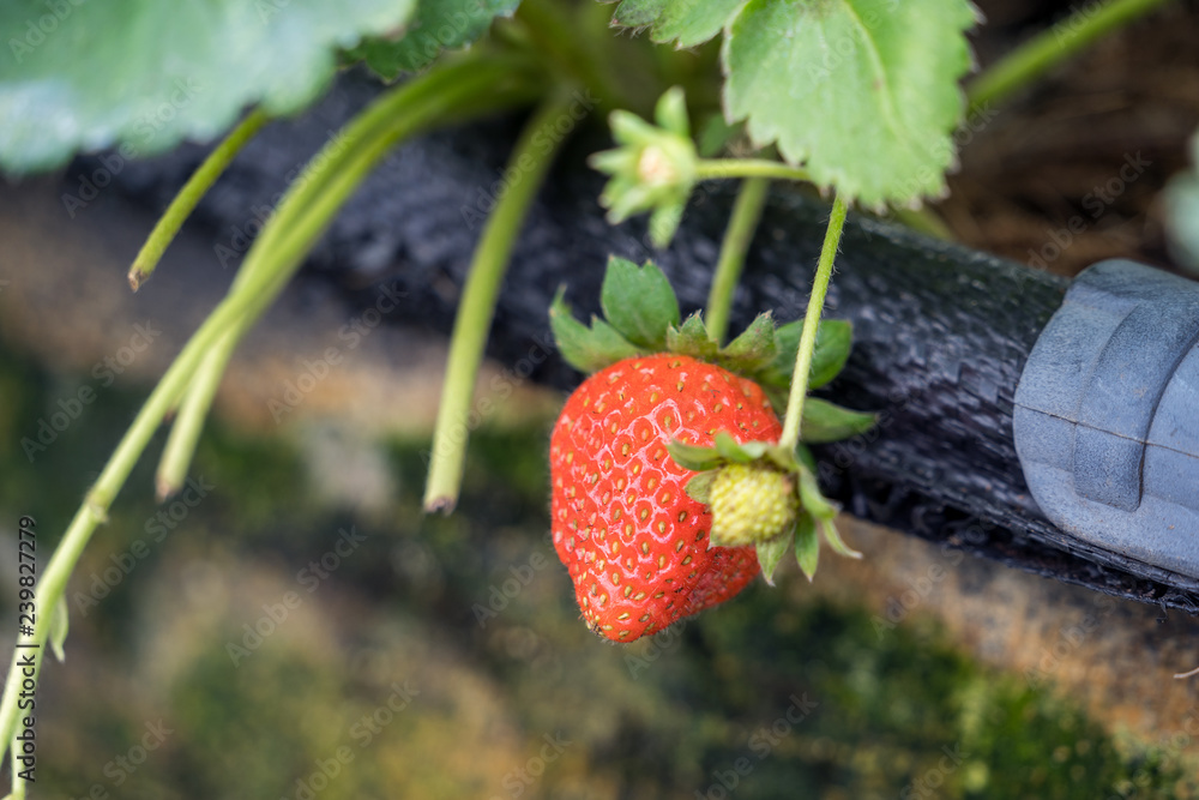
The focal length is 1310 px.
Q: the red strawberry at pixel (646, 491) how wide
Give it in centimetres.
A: My estimate is 2.6 centimetres.
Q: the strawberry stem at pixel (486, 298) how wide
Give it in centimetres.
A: My estimate is 0.5 centimetres.
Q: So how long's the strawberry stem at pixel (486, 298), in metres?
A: I'd say 0.066 metres.
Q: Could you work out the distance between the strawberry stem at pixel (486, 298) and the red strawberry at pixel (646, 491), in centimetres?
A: About 5.3 centimetres, straight-line.
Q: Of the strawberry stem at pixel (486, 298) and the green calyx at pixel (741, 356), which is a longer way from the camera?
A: The strawberry stem is further.
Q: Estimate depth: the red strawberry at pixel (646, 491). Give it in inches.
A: Roughly 6.3 inches.
